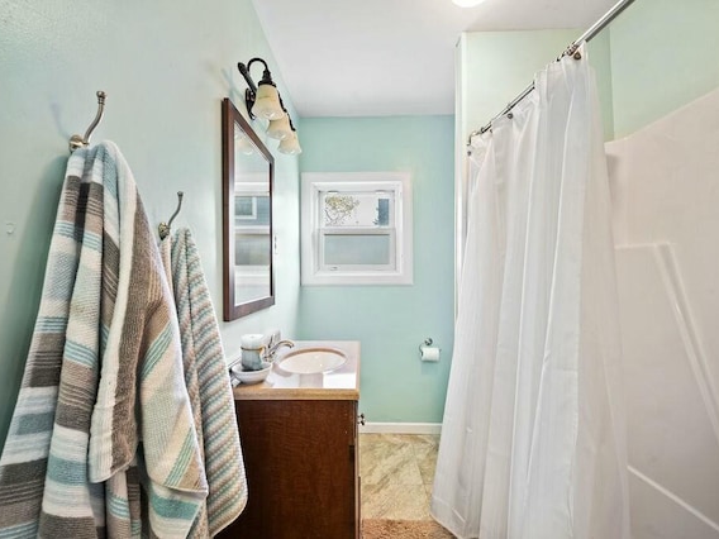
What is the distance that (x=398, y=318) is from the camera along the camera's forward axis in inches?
93.6

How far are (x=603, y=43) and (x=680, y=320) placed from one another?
1.43 metres

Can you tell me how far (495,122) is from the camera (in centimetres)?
132

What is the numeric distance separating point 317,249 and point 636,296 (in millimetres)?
1914

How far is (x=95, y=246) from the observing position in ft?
1.52

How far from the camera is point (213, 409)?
723 millimetres

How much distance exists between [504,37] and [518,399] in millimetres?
1717

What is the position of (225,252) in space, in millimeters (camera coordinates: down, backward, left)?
(-61, -1115, 473)

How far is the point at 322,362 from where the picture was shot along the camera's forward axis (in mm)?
1463

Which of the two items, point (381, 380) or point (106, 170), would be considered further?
point (381, 380)

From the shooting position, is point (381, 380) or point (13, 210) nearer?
point (13, 210)

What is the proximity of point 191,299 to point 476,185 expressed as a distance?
3.98ft

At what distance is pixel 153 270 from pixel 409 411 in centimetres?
226

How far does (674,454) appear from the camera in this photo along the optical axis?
96cm

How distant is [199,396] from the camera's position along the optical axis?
71cm

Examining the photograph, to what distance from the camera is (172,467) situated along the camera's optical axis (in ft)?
1.70

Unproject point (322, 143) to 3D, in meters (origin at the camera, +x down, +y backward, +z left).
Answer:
(-0.96, -2.39, 0.28)

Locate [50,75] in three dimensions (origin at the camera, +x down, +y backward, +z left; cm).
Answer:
(-30, -49, 48)

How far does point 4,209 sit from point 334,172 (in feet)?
6.87

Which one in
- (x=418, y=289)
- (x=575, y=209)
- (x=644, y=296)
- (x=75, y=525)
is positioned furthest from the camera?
(x=418, y=289)

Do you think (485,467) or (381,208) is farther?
(381,208)

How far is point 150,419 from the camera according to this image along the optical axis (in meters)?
0.52

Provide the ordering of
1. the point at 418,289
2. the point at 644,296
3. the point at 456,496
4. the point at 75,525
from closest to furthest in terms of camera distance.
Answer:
the point at 75,525
the point at 644,296
the point at 456,496
the point at 418,289
